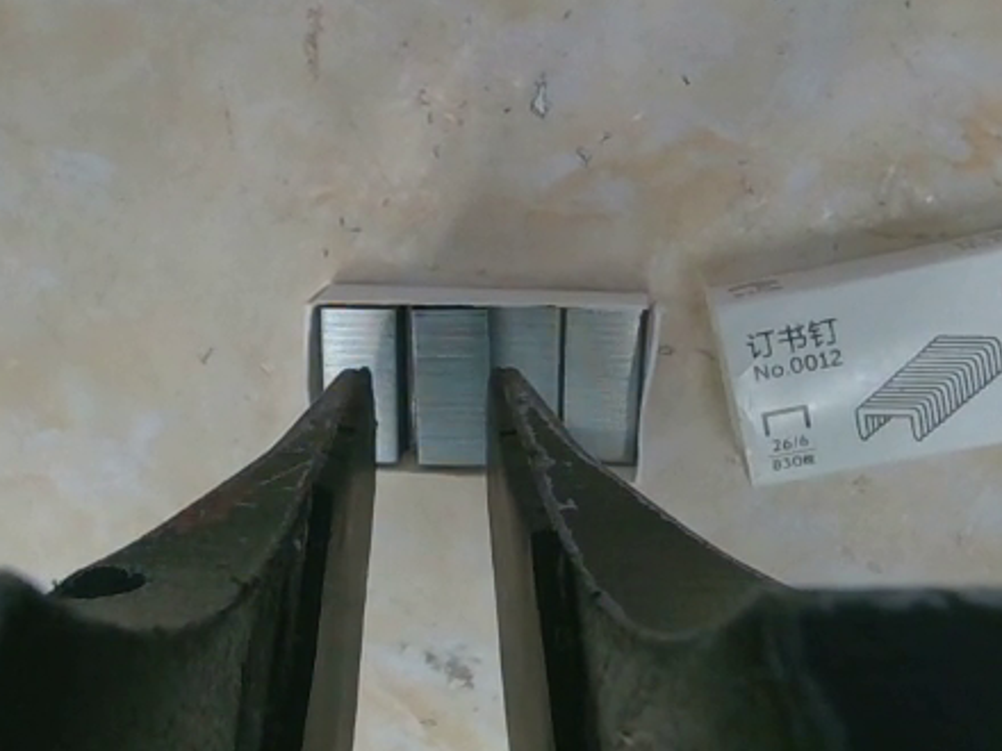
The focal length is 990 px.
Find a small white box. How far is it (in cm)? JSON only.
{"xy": [914, 353], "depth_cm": 14.6}
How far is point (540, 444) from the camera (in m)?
0.109
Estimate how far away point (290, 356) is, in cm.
17.7
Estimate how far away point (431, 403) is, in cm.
16.7
